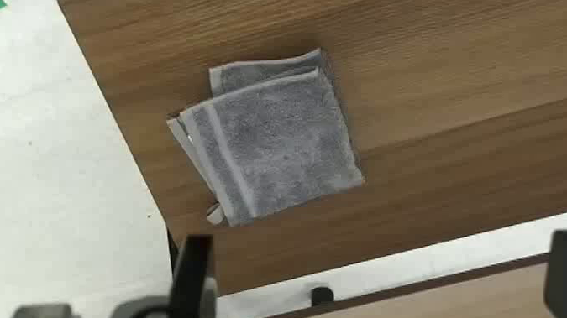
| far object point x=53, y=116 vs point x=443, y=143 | point x=53, y=116 |
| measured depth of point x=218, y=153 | 0.699 m |
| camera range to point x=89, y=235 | 1.632 m |
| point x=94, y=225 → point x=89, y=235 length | 0.037 m |
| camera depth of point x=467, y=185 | 0.750 m |
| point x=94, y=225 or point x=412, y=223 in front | point x=412, y=223 |
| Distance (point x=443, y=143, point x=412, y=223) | 0.116 m |
